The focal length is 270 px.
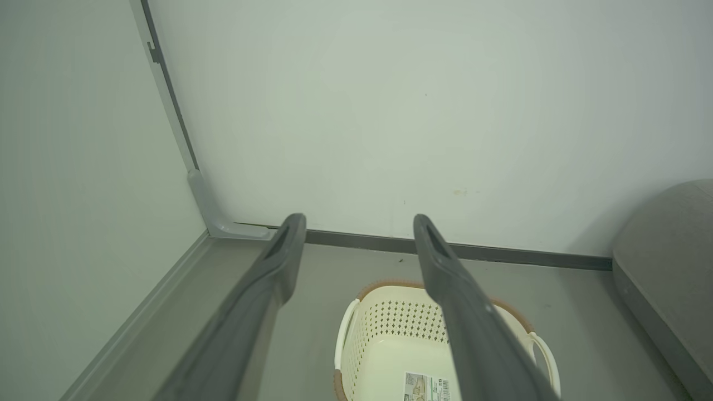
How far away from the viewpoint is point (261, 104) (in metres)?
0.606

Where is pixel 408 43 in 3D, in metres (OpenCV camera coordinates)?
(0.091, -0.318, 0.496)

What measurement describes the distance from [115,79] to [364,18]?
0.472m

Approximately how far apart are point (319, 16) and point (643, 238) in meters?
0.818

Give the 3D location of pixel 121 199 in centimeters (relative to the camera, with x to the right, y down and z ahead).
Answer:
(-47.0, -3.0, 51.8)

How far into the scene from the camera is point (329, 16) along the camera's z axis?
0.488 metres

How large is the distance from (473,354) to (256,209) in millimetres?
794

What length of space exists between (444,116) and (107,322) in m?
0.799

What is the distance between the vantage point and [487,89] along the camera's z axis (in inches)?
20.37

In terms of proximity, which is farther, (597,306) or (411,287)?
(597,306)

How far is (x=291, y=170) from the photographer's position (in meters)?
0.693

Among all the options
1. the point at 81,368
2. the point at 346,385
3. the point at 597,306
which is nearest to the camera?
the point at 346,385

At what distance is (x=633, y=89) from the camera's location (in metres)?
0.471

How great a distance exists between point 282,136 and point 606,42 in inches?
25.67

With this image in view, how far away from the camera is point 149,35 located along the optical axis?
51.9cm

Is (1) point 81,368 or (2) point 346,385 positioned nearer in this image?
(2) point 346,385

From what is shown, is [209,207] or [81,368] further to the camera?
[209,207]

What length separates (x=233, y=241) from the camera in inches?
32.94

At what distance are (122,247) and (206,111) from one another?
1.145 ft

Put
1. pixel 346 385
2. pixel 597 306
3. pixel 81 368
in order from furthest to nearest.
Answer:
1. pixel 597 306
2. pixel 81 368
3. pixel 346 385

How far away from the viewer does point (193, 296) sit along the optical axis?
67.1cm

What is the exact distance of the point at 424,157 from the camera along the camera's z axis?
61.9cm

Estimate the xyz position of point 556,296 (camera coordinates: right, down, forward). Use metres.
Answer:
(0.496, 0.205, 0.669)
